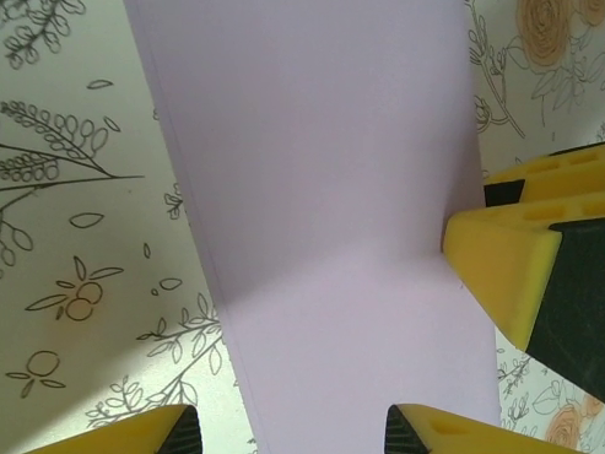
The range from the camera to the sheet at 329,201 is 5.2 inches.
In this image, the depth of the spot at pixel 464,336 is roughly 7.0 inches.
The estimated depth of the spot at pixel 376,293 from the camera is 5.8 inches.
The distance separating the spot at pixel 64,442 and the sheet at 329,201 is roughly 3.4 inches.
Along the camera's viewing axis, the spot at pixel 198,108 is 4.3 inches out.
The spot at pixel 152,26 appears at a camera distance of 4.0 inches.
